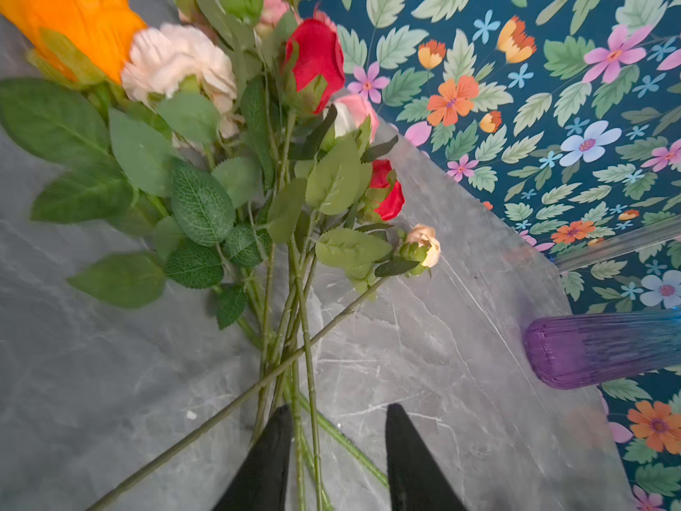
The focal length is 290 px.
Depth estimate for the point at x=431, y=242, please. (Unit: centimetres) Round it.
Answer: About 32 cm.
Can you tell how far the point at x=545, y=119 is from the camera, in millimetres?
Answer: About 472 mm.
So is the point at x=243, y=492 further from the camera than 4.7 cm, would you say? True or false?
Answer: True.
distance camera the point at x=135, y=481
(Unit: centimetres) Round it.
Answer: About 13 cm.
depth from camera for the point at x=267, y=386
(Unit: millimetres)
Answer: About 188 mm.
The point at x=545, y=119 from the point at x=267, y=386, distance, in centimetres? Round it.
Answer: About 56 cm.
